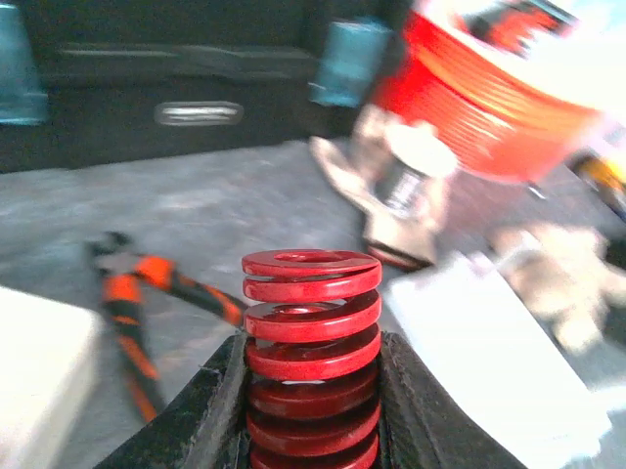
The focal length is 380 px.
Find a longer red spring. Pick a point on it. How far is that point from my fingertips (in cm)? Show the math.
Where the fingertips would meet: at (322, 372), depth ≈ 9.5 cm
Longer red spring: at (314, 409), depth ≈ 7.7 cm
Forward = object depth − fingertip depth = 7.7 − 9.5 = -1.8 cm
Right of the fingertips ≈ -0.2 cm
Down from the fingertips ≈ 0.1 cm
Straight-line distance = √(forward² + right² + down²) = √((-1.8)² + (-0.2)² + 0.1²) = 1.8 cm
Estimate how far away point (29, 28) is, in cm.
20.4
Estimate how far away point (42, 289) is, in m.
0.249
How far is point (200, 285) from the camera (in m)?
0.264
